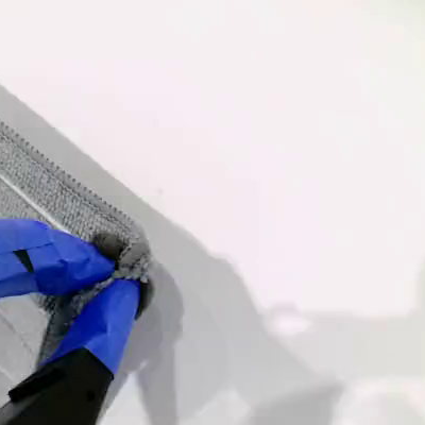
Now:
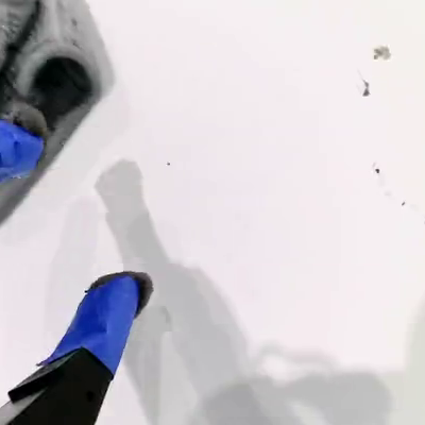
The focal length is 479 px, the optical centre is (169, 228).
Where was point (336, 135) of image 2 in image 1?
out of view
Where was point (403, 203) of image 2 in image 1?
out of view
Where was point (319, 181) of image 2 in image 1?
out of view
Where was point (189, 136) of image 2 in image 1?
out of view
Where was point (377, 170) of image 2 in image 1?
out of view
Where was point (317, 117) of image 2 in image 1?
out of view
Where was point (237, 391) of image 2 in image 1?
out of view
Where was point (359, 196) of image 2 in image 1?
out of view
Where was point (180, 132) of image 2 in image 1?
out of view
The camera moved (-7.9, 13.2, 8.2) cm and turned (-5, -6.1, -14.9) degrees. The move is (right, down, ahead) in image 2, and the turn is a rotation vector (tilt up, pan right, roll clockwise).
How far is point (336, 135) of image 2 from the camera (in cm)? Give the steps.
In image 1: out of view, so can't triangulate
Estimated depth ≈ 13.2 cm
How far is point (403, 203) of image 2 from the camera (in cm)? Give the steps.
In image 1: out of view, so can't triangulate
Estimated depth ≈ 12.3 cm
